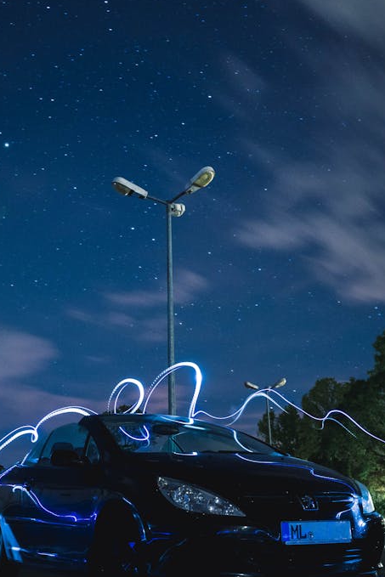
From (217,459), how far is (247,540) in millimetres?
933

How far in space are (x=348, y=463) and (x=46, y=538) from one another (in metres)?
47.6

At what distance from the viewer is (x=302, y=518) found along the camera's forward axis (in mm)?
6434

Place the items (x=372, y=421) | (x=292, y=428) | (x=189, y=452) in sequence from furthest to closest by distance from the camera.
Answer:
(x=292, y=428), (x=372, y=421), (x=189, y=452)

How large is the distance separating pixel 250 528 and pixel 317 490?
77cm

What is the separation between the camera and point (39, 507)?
8.06 m

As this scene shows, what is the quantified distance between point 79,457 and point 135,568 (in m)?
1.29

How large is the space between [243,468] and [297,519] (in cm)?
58

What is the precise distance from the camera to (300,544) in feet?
20.8

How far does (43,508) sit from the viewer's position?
26.1 feet

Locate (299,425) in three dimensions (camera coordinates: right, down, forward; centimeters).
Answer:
(895, 1148, 7494)

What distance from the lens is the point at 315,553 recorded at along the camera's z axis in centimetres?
643

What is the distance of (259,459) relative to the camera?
24.2ft

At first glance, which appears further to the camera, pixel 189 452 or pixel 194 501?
pixel 189 452

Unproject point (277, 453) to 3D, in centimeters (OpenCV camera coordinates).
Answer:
(83, 162, 877)

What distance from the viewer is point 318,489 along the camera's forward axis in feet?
22.1

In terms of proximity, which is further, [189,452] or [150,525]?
[189,452]

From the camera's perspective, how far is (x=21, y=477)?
8.66 metres

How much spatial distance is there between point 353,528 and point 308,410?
6352cm

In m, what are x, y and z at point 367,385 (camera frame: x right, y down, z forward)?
(7.88, 4.38, 40.42)

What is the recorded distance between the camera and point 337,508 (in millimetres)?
6743

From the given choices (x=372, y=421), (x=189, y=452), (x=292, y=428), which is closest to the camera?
(x=189, y=452)
